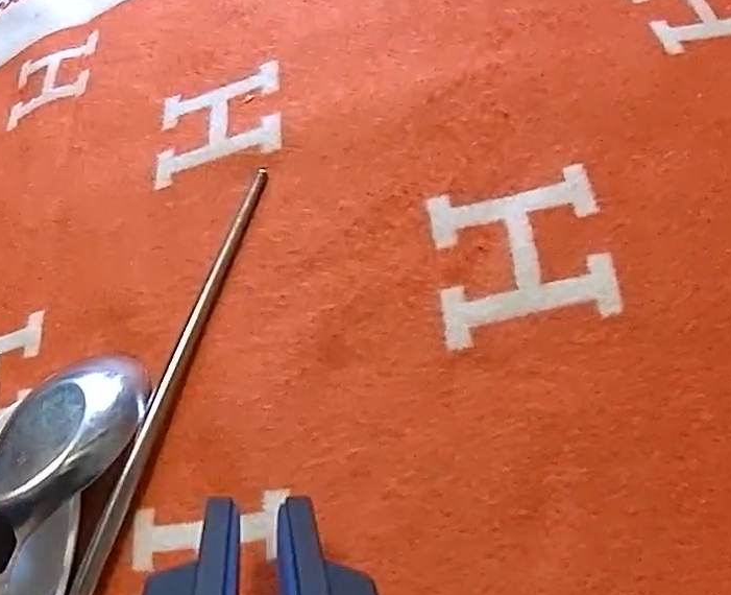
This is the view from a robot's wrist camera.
Distance of pixel (143, 190) from camera < 5 in?
a. Yes b. No
Answer: b
Depth to pixel (331, 65), please.
a. 2.2 in b. 4.2 in c. 1.1 in d. 8.3 in
Answer: d
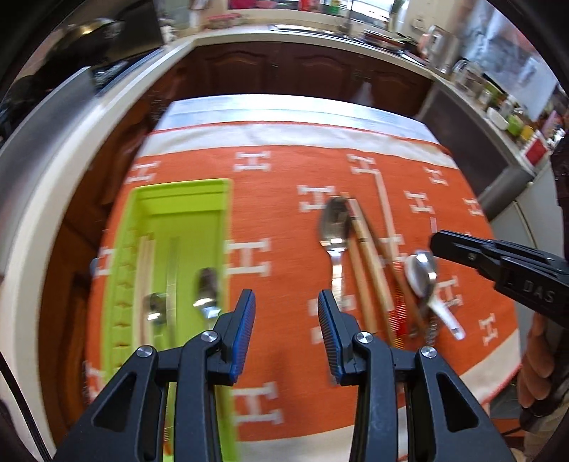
Distance of pixel (161, 356) from camera < 4 in?
a. No b. Yes
Answer: b
Depth to pixel (267, 184), please.
a. 40.5 in b. 21.2 in c. 11.1 in
Answer: c
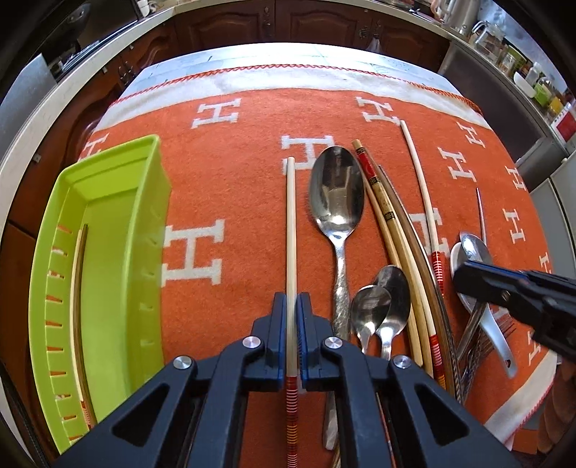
Distance of pixel (230, 215) from camera < 9 in?
a. Yes b. No
Answer: a
Depth to pixel (108, 343), please.
a. 4.4 in b. 7.2 in
Answer: a
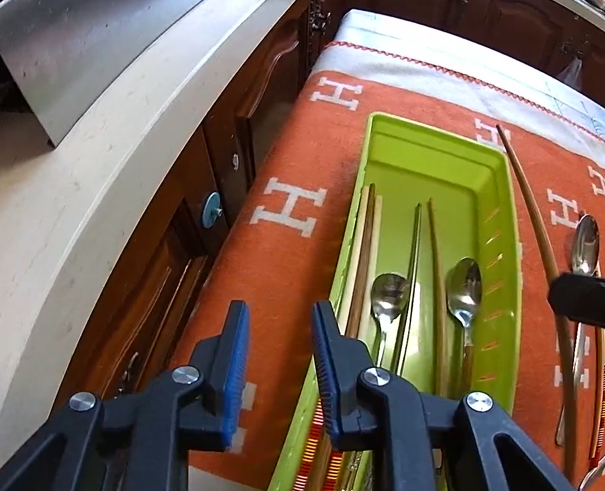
Distance of pixel (367, 281) from camera < 11 in?
a. No b. Yes
Answer: b
Depth to pixel (255, 409), please.
a. 3.6 in b. 7.2 in c. 0.9 in d. 1.8 in
Answer: b
